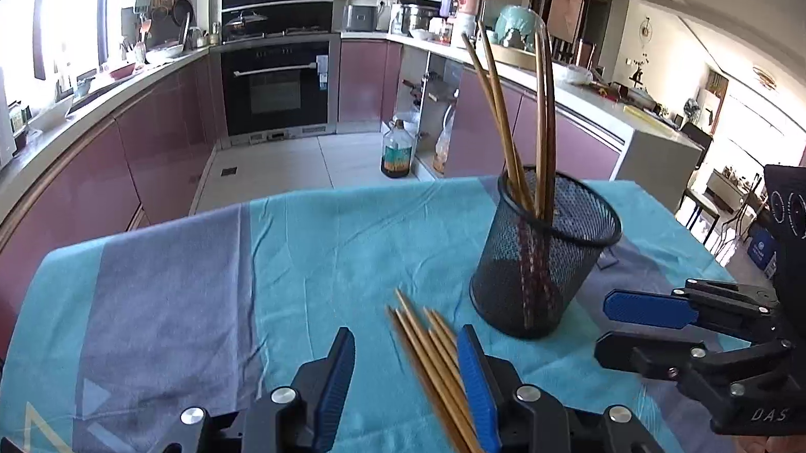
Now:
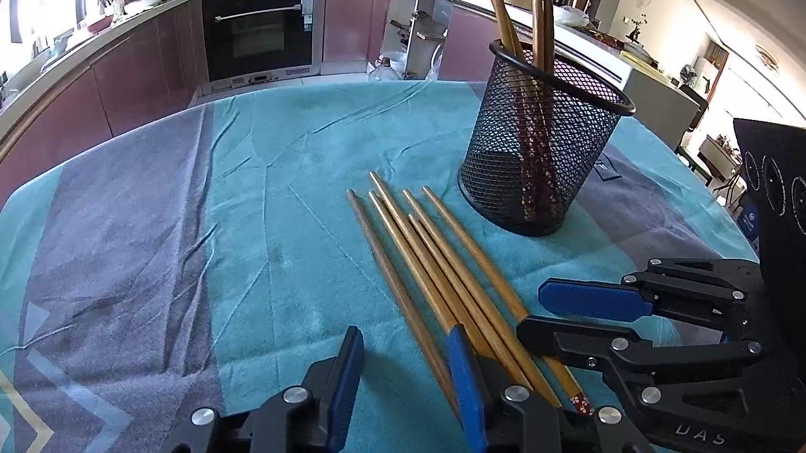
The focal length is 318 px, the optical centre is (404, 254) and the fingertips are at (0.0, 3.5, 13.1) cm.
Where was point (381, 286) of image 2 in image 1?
[408, 392]
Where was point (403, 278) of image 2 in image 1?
[424, 384]
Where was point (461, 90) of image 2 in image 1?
[474, 189]
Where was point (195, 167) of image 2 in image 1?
[240, 274]
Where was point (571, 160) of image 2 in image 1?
[567, 274]
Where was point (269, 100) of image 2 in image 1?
[300, 206]
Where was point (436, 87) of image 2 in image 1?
[450, 187]
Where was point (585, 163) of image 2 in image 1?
[580, 274]
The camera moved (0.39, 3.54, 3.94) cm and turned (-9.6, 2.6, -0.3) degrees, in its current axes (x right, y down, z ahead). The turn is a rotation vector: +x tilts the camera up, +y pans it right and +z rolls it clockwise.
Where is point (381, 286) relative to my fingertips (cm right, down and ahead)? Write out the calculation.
Same point in image 1: (408, 392)
Lens distortion: too large to triangulate
Depth ≈ 13.9 cm
Right of the camera = (x - centre x) · depth / focal length = (381 - 404) · 13.9 / 318 = -1.0 cm
Down from the camera = (y - centre y) · depth / focal length = (286 - 254) · 13.9 / 318 = 1.4 cm
Offset = (right, down, depth) - fingertips = (-1.0, 1.4, 13.9) - (0.0, 3.5, 13.1) = (-1.0, -2.1, 0.8) cm
Between the fingers? maybe
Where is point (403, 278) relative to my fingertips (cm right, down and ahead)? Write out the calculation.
Same point in image 1: (424, 384)
Lens distortion: too large to triangulate
Depth ≈ 14.2 cm
Right of the camera = (x - centre x) · depth / focal length = (403 - 404) · 14.2 / 318 = 0.0 cm
Down from the camera = (y - centre y) · depth / focal length = (278 - 254) · 14.2 / 318 = 1.1 cm
Offset = (right, down, depth) - fingertips = (0.0, 1.1, 14.2) - (0.0, 3.5, 13.1) = (0.0, -2.4, 1.1) cm
Between the fingers? no
